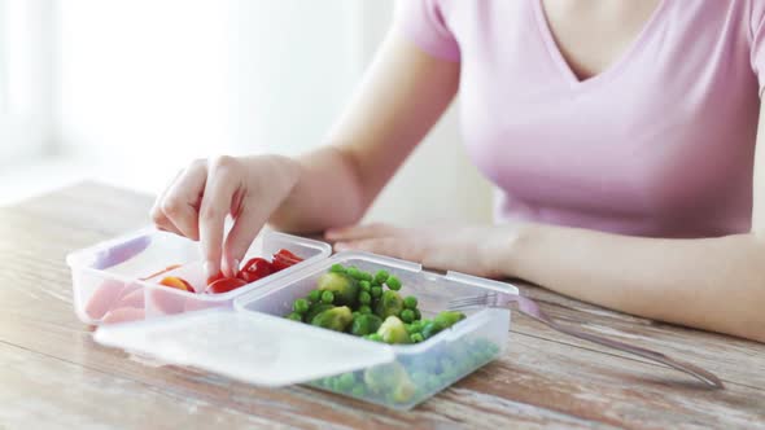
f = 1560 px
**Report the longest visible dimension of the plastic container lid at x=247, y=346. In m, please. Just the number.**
0.155

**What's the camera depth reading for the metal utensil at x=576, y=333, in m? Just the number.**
0.918

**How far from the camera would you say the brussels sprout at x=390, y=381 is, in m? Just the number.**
0.836

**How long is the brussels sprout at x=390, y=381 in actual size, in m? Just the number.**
0.029

